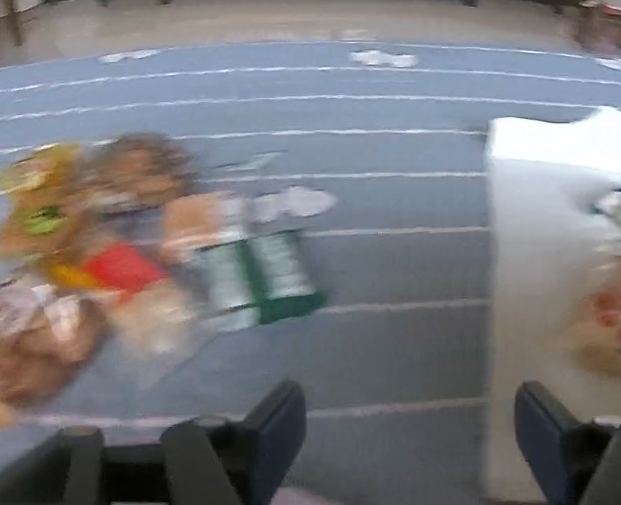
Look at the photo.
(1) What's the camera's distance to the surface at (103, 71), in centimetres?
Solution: Approx. 53.6cm
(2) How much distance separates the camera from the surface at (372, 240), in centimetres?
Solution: Approx. 33.3cm
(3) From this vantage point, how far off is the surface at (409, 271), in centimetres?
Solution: Approx. 31.3cm
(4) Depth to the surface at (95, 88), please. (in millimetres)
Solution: Approx. 505mm
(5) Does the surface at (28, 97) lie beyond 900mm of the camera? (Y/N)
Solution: N
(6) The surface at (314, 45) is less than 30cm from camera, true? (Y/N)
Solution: N
